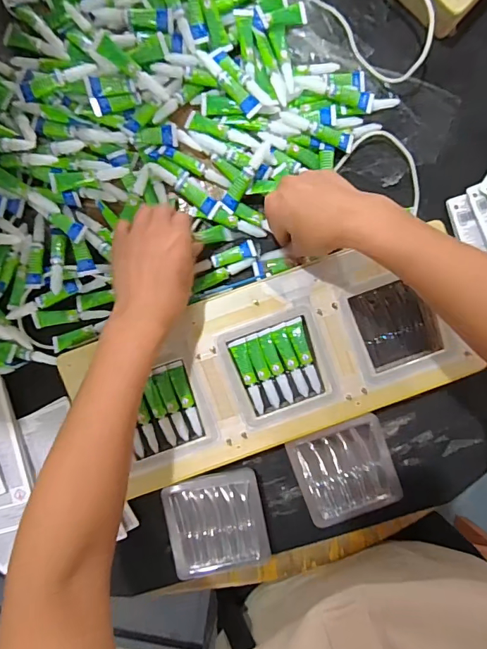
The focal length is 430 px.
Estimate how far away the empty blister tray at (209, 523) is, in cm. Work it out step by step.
Endpoints: (204, 475), (224, 571)
Physical size ≈ 10.9 cm
Apparent size = √((224 − 204)² + (571 − 475)²) = 98 px
Distance from the camera = focal length × physical size / apparent size = 430 × 10.9 / 98 = 47.8 cm
